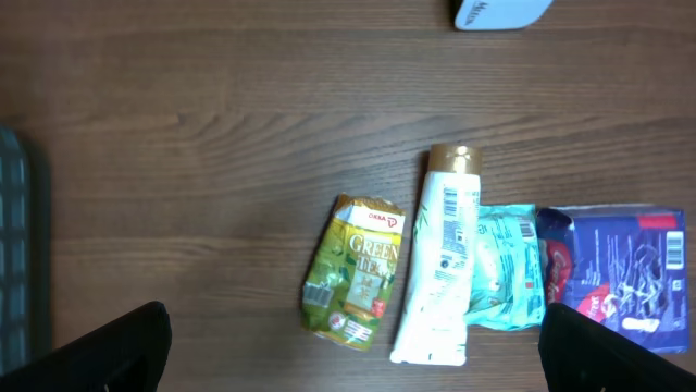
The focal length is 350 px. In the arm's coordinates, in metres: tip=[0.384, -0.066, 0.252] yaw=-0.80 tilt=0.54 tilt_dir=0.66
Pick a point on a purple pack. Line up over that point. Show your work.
Purple pack: at (612, 246)
Where the gripper would land: (330, 254)
Gap right in the picture ≈ 0.247 m
Gap up in the picture ≈ 0.011 m
Picture right, in the arm's axes = (cos(yaw), sin(yaw)) = (cos(-0.80), sin(-0.80)) = (0.697, -0.717)
Picture up, in the arm's axes = (-sin(yaw), cos(yaw)) = (0.717, 0.697)
Move = gap right × picture right + gap up × picture up = 0.247 × (0.697, -0.717) + 0.011 × (0.717, 0.697) = (0.180, -0.169) m
Goal = tip + move = (0.384, -0.066) + (0.180, -0.169) = (0.564, -0.235) m
Length of the move = √(0.180² + (-0.169)²) = 0.247 m
Lined up before the move (within 0.02 m)? 0.247 ≥ 0.02, so no
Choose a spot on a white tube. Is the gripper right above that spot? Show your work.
White tube: at (431, 338)
Where the gripper would land: (330, 254)
Gap right in the picture ≈ 0.096 m
Gap up in the picture ≈ -0.078 m
Picture right, in the arm's axes = (cos(yaw), sin(yaw)) = (cos(-0.80), sin(-0.80)) = (0.697, -0.717)
Picture up, in the arm's axes = (-sin(yaw), cos(yaw)) = (0.717, 0.697)
Move = gap right × picture right + gap up × picture up = 0.096 × (0.697, -0.717) + (-0.078) × (0.717, 0.697) = (0.011, -0.123) m
Goal = tip + move = (0.384, -0.066) + (0.011, -0.123) = (0.395, -0.189) m
Length of the move = √(0.011² + (-0.123)²) = 0.123 m
Lined up (within 0.02 m)? 0.123 ≥ 0.02, so no
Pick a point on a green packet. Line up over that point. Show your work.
Green packet: at (506, 303)
Where the gripper would land: (330, 254)
Gap right in the picture ≈ 0.161 m
Gap up in the picture ≈ -0.042 m
Picture right, in the arm's axes = (cos(yaw), sin(yaw)) = (cos(-0.80), sin(-0.80)) = (0.697, -0.717)
Picture up, in the arm's axes = (-sin(yaw), cos(yaw)) = (0.717, 0.697)
Move = gap right × picture right + gap up × picture up = 0.161 × (0.697, -0.717) + (-0.042) × (0.717, 0.697) = (0.082, -0.145) m
Goal = tip + move = (0.384, -0.066) + (0.082, -0.145) = (0.466, -0.211) m
Length of the move = √(0.082² + (-0.145)²) = 0.167 m
Lined up before the move (within 0.02 m)? 0.167 ≥ 0.02, so no
